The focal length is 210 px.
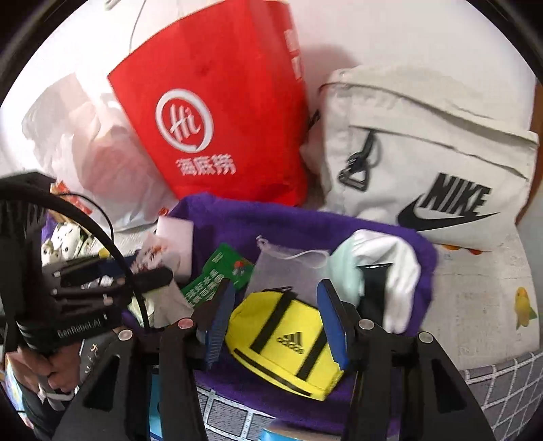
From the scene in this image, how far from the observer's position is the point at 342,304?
9.3cm

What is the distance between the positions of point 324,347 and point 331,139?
0.675ft

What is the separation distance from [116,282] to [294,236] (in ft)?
0.646

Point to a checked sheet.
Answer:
(509,383)

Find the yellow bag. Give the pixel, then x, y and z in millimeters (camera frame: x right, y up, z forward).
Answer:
(288,339), at (12, -94, 163)

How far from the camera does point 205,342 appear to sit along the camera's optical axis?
69 millimetres

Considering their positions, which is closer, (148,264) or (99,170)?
(148,264)

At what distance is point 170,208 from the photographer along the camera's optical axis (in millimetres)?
353

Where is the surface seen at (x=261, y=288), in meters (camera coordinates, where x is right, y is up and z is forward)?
(-0.015, -0.059, 0.209)

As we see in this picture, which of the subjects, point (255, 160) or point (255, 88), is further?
point (255, 160)

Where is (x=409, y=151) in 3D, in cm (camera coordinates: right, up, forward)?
(12.8, 7.6, 15.9)

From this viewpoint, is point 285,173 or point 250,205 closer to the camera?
point 285,173

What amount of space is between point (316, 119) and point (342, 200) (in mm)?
111

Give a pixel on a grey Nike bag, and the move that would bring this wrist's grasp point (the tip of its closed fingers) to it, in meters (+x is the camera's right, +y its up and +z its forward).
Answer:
[424,153], offset (0.142, 0.111, 0.023)

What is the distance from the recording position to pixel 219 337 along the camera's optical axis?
83 millimetres

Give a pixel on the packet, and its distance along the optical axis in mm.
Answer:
(153, 254), 170 mm

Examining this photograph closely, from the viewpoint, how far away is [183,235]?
0.252 metres

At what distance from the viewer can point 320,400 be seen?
0.136 meters

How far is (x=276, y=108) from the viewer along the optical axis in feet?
0.561

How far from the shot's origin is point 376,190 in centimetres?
19.2

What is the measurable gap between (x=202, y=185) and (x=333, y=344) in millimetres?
268
